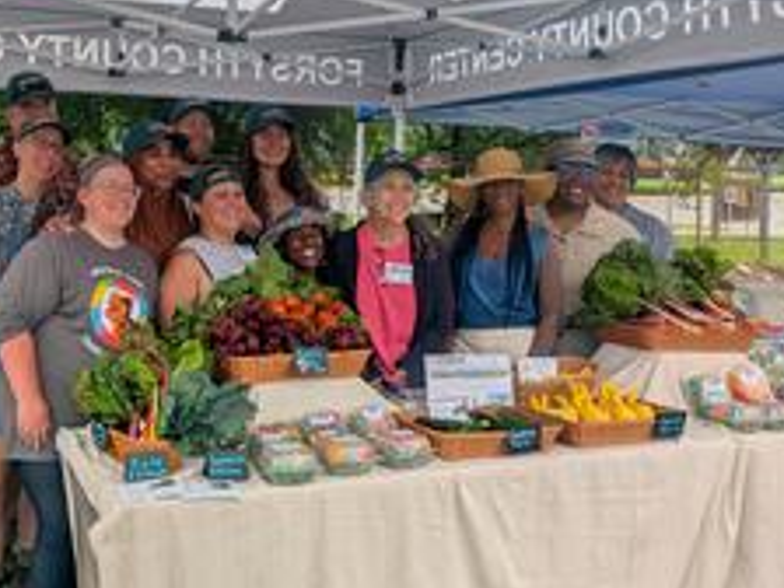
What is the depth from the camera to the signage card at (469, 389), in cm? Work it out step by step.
Edge pixels: (424, 386), (515, 386)
Real size across the view ≈ 25.9 cm
Size in the image = 515 - 424 = 91 px
Focal length ≈ 1010 px
Depth = focal length × real size / size in the image = 1010 × 25.9 / 91 = 287.5 cm
